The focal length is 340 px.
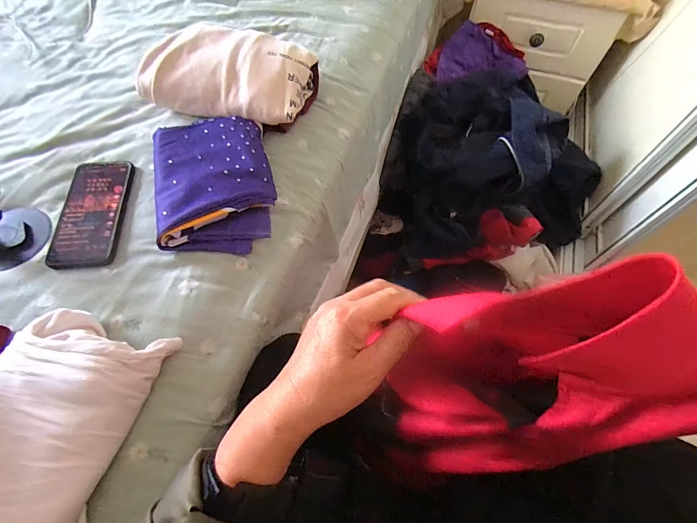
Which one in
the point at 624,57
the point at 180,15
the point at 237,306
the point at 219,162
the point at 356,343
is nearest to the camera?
the point at 356,343

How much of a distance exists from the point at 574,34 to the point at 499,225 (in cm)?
58.3

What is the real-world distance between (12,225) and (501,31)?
115.5 centimetres

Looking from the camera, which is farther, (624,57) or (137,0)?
(624,57)

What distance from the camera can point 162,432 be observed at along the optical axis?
0.347 meters

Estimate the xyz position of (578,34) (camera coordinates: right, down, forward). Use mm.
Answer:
(606, -597, 907)

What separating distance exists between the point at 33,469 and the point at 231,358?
7.00 inches

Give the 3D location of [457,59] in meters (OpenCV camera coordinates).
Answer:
(0.307, -0.567, 0.969)

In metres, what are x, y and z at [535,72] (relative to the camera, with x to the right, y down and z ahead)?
(0.543, -0.547, 1.002)

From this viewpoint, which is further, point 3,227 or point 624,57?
point 624,57

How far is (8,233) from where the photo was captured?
439 millimetres

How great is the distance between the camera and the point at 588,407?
0.232 metres

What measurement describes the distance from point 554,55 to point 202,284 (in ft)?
3.612

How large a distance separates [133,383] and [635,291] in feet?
1.305

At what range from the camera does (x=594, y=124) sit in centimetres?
101.6

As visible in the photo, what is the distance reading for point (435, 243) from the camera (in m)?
0.837

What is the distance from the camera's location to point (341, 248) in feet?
2.206

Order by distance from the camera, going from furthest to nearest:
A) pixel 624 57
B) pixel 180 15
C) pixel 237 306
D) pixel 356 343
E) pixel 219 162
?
1. pixel 624 57
2. pixel 180 15
3. pixel 219 162
4. pixel 237 306
5. pixel 356 343

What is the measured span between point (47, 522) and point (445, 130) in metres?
0.904

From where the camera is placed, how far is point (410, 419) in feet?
1.393

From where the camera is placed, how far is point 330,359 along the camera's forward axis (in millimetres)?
233

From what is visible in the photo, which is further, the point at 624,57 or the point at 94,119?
the point at 624,57

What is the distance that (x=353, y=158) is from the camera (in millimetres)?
604
